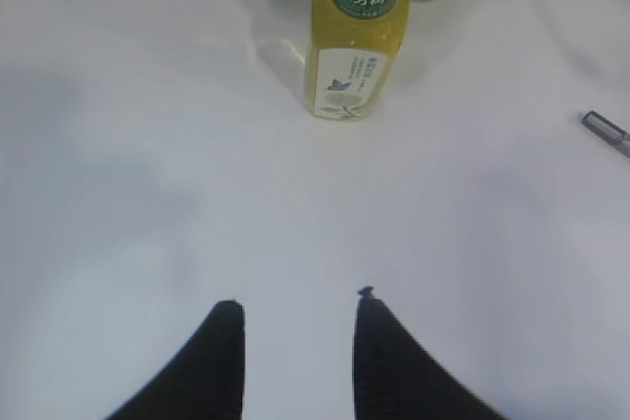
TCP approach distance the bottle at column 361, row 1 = 22.5 cm
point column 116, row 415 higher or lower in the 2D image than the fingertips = Lower
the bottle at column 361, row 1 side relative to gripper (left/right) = Right
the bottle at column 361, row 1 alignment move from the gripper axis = Right 3.7 cm / up 6.3 cm
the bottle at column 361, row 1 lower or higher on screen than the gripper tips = Higher
